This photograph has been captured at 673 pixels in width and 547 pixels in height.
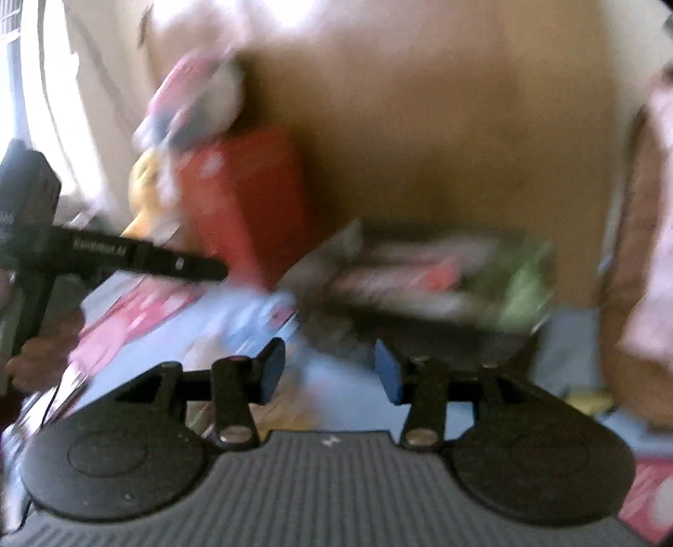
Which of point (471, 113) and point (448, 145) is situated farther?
point (448, 145)

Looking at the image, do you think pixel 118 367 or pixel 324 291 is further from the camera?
pixel 118 367

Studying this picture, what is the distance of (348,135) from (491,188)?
17.5 cm

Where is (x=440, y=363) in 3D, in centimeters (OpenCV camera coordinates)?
(3.5, 3.0, 9.2)

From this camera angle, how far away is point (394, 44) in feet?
0.815

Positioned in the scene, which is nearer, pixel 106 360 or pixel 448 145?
pixel 448 145

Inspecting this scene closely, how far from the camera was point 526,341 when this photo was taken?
0.516 feet

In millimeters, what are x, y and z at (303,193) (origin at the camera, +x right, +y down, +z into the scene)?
(-32, -99, 397)

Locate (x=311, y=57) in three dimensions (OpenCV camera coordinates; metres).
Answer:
(-0.020, -0.255, 0.312)

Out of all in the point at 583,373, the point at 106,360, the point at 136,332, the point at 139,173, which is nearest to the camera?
the point at 583,373

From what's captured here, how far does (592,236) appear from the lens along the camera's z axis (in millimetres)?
234

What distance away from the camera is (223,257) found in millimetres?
436

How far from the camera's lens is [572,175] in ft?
0.714

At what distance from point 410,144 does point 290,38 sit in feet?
0.676

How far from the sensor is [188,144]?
0.350 m

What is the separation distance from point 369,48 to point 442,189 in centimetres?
17.4

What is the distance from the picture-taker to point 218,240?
1.380 ft

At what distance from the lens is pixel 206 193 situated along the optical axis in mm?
374

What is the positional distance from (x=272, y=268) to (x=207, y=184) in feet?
0.443

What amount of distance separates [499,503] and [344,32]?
38.0 cm

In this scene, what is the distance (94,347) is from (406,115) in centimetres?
50.5

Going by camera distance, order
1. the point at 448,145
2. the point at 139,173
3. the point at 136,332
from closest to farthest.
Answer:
the point at 448,145, the point at 136,332, the point at 139,173

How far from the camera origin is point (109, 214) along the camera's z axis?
681 millimetres
